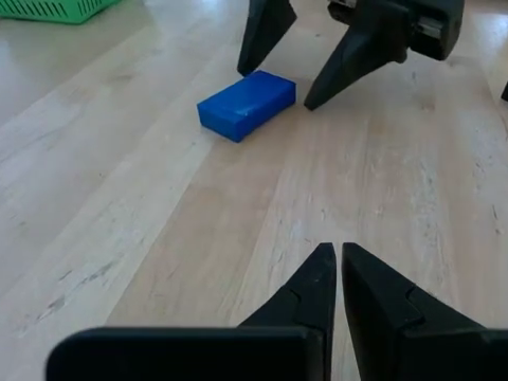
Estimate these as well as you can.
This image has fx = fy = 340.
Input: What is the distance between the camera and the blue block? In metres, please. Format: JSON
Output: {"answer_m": 0.213}
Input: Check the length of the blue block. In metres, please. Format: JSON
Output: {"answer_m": 0.066}
